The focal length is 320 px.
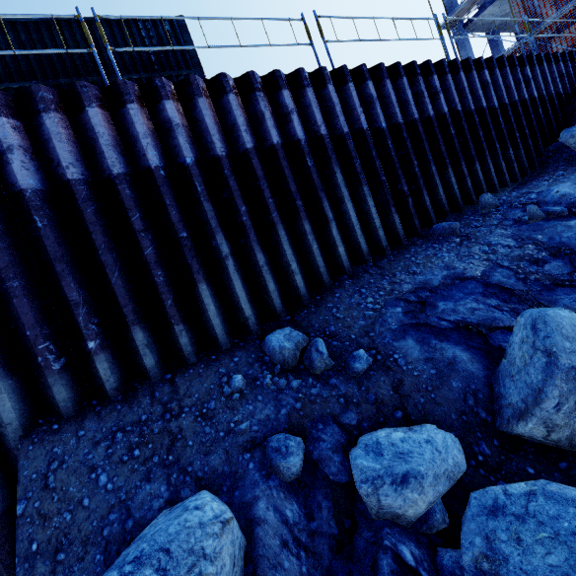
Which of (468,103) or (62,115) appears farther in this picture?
(468,103)

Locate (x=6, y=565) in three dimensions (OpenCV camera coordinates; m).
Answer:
(-2.39, 2.36, 2.72)

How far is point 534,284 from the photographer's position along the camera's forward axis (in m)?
4.49

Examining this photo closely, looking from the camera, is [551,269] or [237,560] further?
[551,269]

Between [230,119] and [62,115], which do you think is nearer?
[62,115]

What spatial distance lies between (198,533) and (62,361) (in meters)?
2.79

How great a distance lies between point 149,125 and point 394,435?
494cm

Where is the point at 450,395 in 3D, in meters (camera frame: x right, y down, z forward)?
(1.72, 1.13, 3.35)

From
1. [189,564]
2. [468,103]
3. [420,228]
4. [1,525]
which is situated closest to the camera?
[189,564]

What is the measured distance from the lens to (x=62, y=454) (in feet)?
11.3

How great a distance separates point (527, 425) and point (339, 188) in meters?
4.37

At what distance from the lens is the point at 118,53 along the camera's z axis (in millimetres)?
9078

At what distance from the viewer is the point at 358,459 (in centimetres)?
266

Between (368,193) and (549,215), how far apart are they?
10.2ft

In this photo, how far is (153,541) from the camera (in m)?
2.22

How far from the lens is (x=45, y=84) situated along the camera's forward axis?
7.12m

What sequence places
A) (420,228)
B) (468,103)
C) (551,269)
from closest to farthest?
1. (551,269)
2. (420,228)
3. (468,103)

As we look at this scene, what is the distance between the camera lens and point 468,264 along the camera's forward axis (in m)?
5.15

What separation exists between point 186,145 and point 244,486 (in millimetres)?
4418

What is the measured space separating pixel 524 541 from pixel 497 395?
1.40 meters

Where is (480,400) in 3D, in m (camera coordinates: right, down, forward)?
(1.96, 1.15, 3.22)

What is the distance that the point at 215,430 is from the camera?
358cm

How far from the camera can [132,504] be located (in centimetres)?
304
